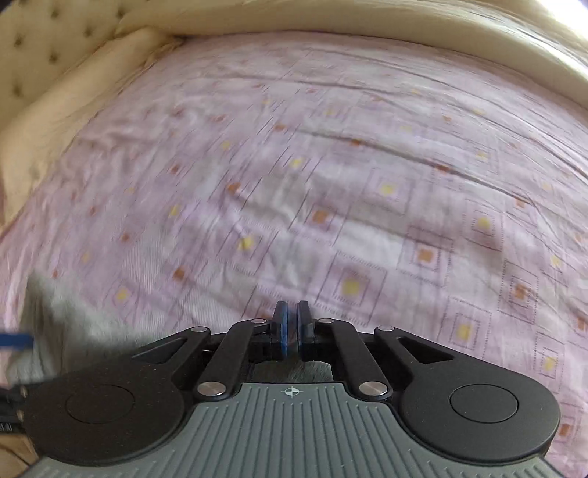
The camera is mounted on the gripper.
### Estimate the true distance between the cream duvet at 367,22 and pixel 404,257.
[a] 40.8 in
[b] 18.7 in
[b] 18.7 in

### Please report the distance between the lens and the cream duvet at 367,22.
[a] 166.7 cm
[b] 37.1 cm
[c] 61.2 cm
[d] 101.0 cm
[b] 37.1 cm

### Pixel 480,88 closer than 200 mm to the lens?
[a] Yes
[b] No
[b] No

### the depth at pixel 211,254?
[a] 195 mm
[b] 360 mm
[a] 195 mm

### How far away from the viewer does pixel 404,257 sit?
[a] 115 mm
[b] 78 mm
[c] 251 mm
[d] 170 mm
[d] 170 mm

